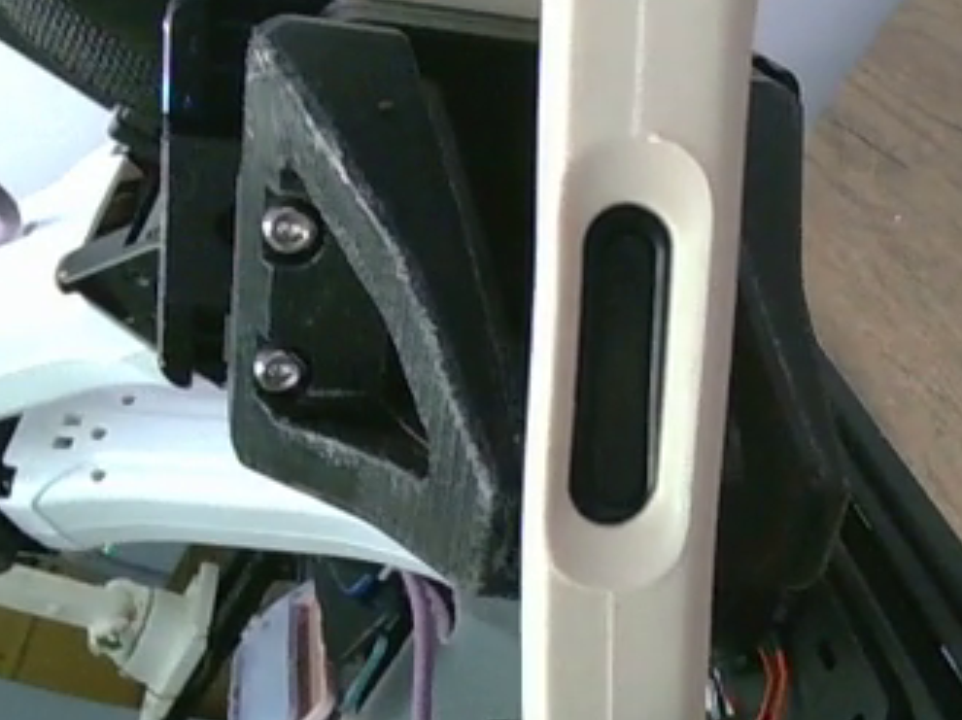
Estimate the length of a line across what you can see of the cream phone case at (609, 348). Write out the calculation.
True size ≈ 1.2 cm
Opposite edges: (534, 345), (726, 354)
Size in the image = √((726 − 534)² + (354 − 345)²) = 192 px
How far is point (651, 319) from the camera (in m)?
0.069
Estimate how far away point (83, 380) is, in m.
0.362
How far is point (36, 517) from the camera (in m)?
0.445
